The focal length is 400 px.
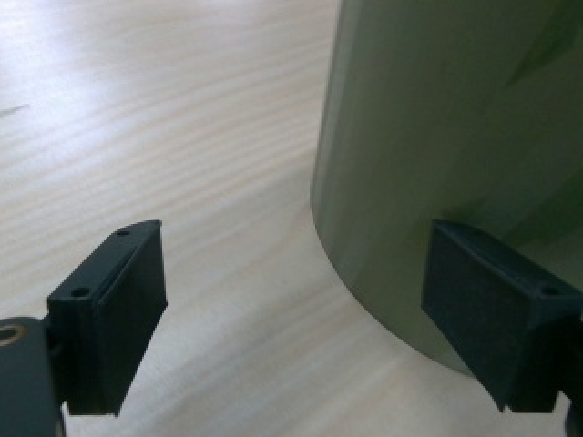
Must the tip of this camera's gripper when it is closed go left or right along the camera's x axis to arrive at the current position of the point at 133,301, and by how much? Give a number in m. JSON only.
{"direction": "left", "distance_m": 0.036}

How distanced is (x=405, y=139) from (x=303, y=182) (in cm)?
10.9

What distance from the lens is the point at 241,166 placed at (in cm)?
19.7

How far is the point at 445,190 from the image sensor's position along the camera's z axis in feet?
0.298

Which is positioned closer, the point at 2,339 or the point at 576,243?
the point at 2,339

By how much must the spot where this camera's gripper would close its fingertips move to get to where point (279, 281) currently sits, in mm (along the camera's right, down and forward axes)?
(-8, 20, 52)

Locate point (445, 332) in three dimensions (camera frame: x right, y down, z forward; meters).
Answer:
(0.035, 0.026, 0.094)

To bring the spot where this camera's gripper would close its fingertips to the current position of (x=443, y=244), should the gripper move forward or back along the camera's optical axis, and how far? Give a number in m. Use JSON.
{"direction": "back", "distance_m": 0.021}

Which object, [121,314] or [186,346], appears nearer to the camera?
[121,314]

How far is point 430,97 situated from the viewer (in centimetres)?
8.1

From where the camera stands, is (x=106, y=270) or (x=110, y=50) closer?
(x=106, y=270)

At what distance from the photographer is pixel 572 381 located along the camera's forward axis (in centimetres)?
6.9

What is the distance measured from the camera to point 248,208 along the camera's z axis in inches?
7.21

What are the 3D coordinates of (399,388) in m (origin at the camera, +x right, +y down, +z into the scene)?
(0.040, 0.063, 0.148)

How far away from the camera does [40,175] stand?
174 mm

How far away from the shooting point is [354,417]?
140mm

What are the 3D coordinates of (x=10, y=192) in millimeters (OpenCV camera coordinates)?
(-125, -12, 166)

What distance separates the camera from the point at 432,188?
92mm

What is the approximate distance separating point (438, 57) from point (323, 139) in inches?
3.05

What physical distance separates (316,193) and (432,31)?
0.104m

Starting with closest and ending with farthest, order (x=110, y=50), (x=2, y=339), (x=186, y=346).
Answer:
(x=2, y=339)
(x=186, y=346)
(x=110, y=50)

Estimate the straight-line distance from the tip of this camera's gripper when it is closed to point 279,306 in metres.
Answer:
0.054

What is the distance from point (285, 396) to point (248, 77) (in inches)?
7.12

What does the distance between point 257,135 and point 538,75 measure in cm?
14.6

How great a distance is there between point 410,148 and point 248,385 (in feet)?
0.324

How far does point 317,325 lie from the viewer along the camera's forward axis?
156 millimetres

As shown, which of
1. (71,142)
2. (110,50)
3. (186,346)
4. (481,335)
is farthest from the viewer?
(110,50)
